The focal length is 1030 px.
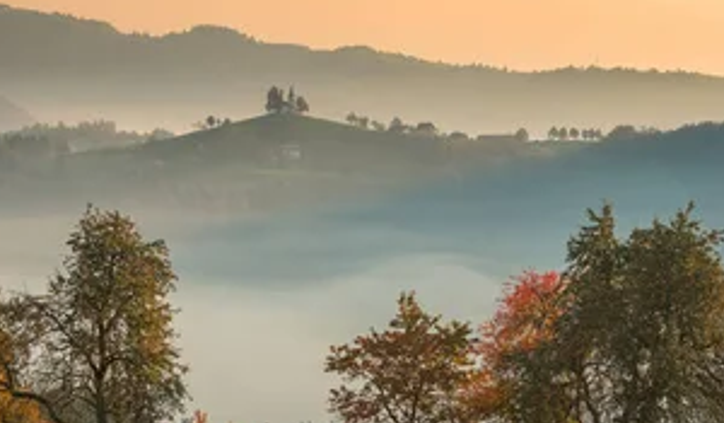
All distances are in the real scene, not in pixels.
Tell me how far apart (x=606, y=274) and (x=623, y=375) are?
4.82 meters

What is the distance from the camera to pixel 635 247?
156ft

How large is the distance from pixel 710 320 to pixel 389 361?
56.6 feet

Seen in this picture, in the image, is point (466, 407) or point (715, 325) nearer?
point (715, 325)

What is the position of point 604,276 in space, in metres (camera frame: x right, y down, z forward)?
(11.50, 3.11, 48.43)

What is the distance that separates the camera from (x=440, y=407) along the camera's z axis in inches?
2147

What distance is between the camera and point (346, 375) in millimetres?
60157

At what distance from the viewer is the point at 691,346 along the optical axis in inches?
1780

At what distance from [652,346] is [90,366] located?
90.0ft

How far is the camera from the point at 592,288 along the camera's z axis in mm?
47736

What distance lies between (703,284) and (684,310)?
1.44m

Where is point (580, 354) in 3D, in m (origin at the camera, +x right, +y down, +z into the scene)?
(10.15, 6.63, 47.33)

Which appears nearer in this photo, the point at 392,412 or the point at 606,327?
the point at 606,327

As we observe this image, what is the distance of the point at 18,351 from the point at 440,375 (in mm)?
21639

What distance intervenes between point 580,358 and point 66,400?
2569 centimetres

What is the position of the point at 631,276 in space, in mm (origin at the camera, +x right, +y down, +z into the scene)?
(12323, 3003, 46746)

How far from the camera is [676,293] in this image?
4546 cm

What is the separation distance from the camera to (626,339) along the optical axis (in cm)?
4612

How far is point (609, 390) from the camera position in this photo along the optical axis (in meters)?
48.5

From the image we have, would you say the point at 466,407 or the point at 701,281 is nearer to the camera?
the point at 701,281

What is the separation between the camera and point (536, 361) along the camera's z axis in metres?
48.1
